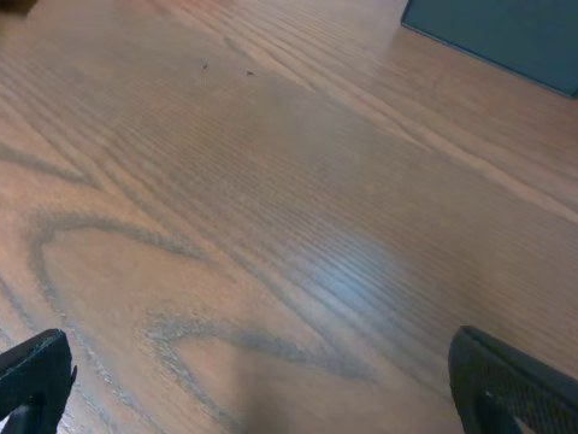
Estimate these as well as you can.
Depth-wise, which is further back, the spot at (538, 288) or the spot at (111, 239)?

The spot at (538, 288).

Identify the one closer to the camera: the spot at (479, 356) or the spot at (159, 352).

The spot at (479, 356).

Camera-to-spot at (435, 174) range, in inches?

11.7 inches.

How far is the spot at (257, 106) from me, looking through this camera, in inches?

12.0 inches.

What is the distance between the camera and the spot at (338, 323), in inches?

8.5 inches.

